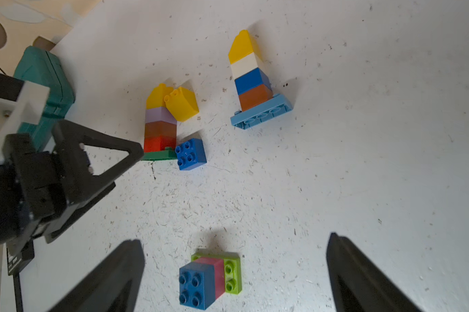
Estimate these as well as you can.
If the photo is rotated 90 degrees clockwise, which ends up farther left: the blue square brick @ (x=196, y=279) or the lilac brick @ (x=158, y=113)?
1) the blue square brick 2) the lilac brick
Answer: 1
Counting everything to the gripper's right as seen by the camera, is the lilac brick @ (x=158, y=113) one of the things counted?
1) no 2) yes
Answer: 1
